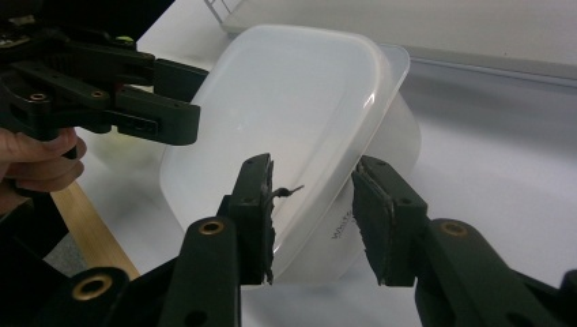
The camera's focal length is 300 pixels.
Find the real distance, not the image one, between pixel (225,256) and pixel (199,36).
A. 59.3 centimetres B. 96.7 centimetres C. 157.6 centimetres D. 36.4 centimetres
D
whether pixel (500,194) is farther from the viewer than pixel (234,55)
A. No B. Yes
A
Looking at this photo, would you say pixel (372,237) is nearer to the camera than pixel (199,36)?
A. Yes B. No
A
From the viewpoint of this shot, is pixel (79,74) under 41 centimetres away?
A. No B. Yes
B
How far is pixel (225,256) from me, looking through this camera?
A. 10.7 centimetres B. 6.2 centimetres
B
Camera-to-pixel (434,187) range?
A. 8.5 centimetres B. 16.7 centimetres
B
